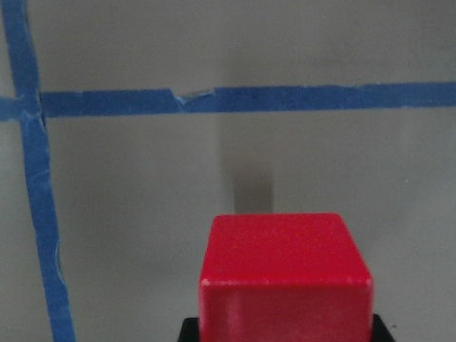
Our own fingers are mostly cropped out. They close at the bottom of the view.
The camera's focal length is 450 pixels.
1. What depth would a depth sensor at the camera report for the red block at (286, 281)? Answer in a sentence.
The image puts the red block at (286, 281) at a depth of 12.5 cm.
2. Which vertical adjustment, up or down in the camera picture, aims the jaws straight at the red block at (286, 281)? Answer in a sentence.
To point straight at the red block at (286, 281), the robot's hand shifts in its camera picture up.
